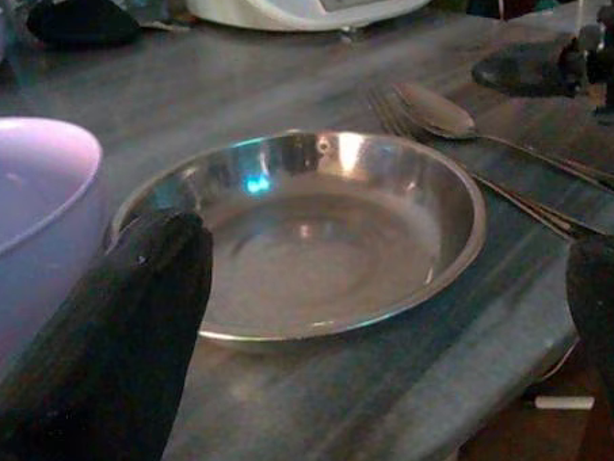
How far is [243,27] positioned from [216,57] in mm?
106

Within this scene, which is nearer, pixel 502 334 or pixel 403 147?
pixel 502 334

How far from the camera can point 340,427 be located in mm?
179

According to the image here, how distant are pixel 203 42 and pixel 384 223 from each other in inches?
16.24

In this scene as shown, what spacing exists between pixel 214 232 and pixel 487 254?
12.6 centimetres

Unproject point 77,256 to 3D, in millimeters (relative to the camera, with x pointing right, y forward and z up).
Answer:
(-81, 200, -9)

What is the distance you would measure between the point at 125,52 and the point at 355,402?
1.669 ft

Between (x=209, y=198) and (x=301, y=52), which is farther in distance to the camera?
(x=301, y=52)

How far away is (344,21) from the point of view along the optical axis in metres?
0.543

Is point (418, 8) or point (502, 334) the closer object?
point (502, 334)

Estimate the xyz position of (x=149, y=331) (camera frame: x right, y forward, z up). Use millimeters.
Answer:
(-21, 76, -14)

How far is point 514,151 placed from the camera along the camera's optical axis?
32.3 cm

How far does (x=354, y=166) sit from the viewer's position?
0.286 meters

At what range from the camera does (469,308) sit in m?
0.216

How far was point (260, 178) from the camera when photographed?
0.286 m

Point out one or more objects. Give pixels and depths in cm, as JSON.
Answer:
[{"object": "plate", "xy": [308, 228], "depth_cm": 26.6}]

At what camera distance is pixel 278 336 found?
173 millimetres

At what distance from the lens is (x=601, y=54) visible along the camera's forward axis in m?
0.245
